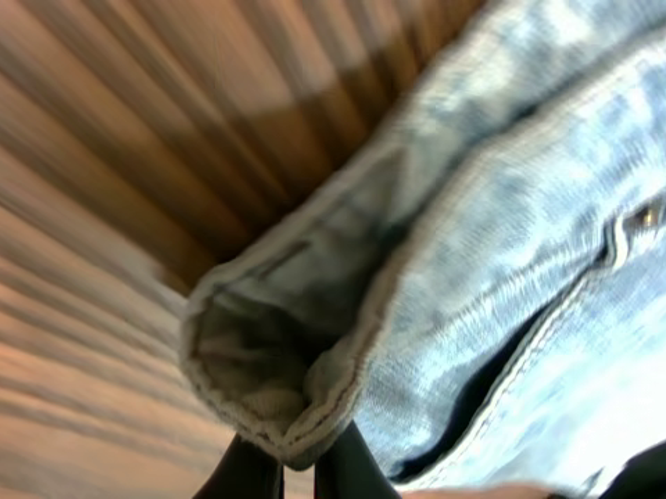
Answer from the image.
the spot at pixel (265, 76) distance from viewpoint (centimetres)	6.0
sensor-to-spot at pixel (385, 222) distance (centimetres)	8.7
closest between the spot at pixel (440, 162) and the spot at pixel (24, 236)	spot at pixel (24, 236)
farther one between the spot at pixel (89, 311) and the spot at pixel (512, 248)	spot at pixel (512, 248)
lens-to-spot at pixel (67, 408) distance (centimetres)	9.1
